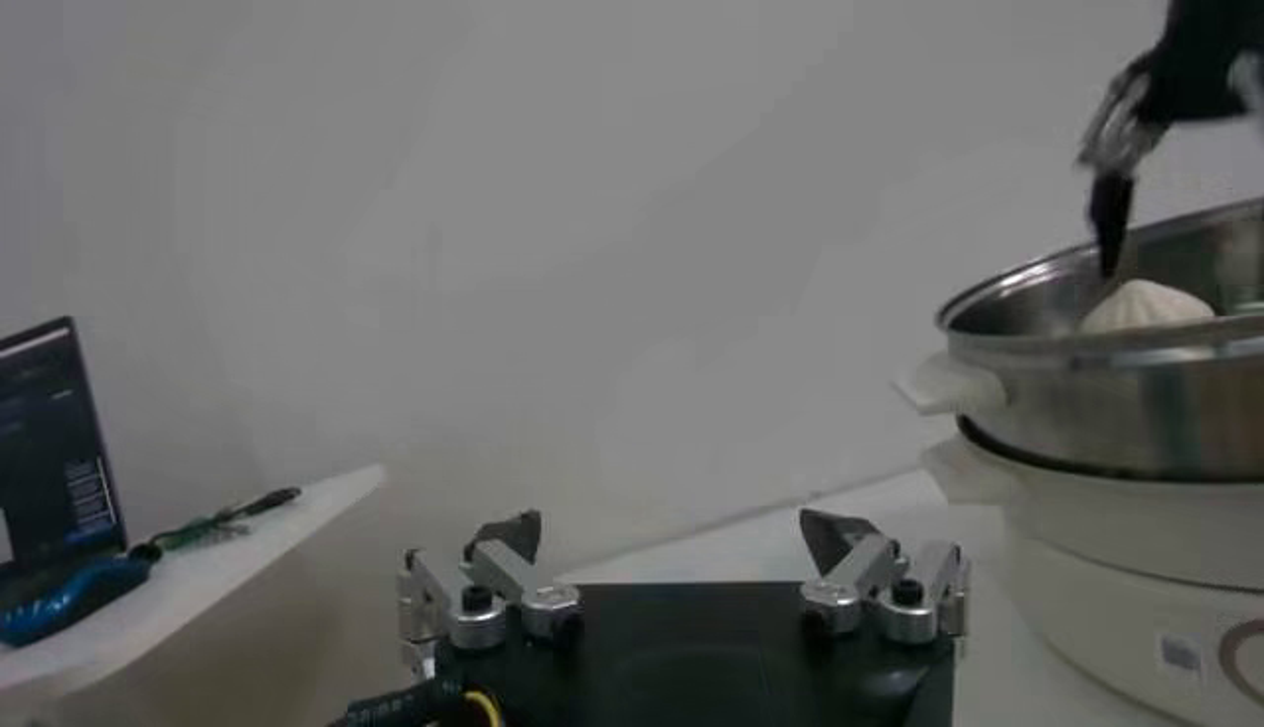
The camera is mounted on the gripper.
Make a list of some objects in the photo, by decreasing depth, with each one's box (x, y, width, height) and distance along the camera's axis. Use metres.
laptop: [0, 318, 126, 292]; 0.657 m
white steamed bun: [1080, 279, 135, 55]; 0.414 m
white electric steamer pot: [897, 202, 367, 523]; 0.303 m
metal steamer basket: [899, 202, 365, 282]; 0.275 m

